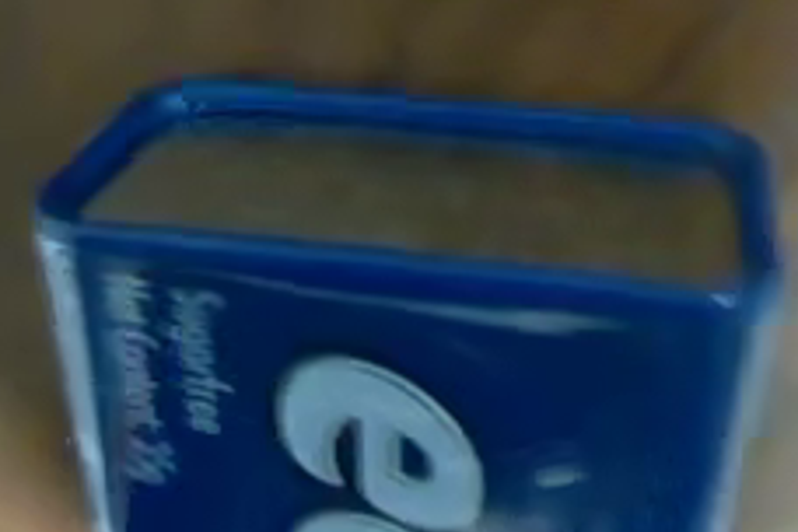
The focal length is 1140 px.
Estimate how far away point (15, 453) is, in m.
0.10
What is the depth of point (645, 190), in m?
0.07
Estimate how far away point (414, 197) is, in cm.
6.5
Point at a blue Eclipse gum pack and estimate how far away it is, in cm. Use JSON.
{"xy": [411, 299], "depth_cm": 6.0}
